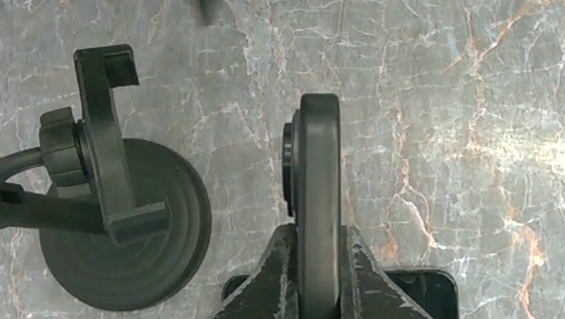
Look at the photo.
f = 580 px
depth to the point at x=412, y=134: 14.7in
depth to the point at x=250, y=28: 15.9in
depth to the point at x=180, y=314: 14.9in
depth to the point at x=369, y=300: 3.7in
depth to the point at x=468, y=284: 13.8in
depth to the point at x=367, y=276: 4.1in
